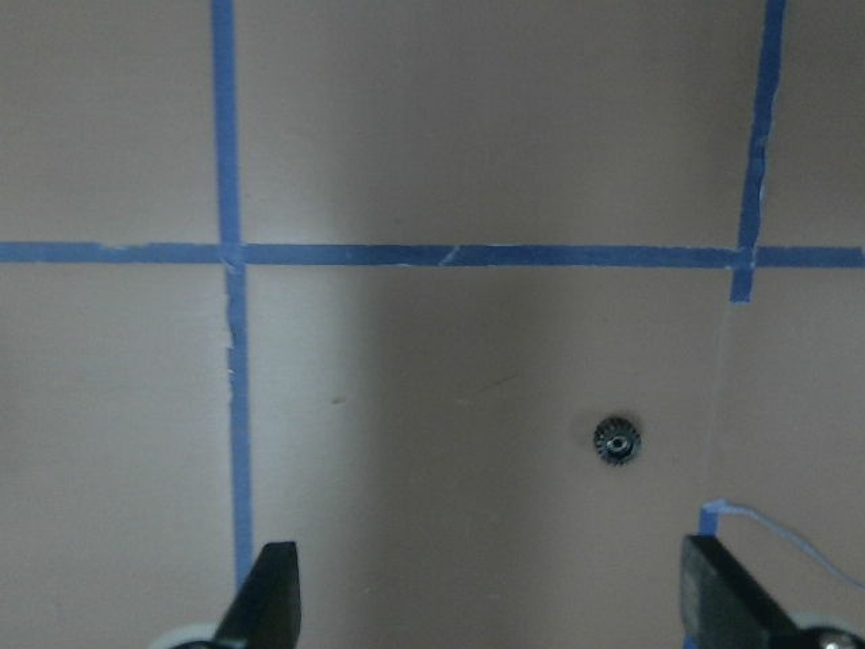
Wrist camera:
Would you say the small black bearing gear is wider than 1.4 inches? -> no
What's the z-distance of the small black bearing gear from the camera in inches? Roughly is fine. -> 11 inches
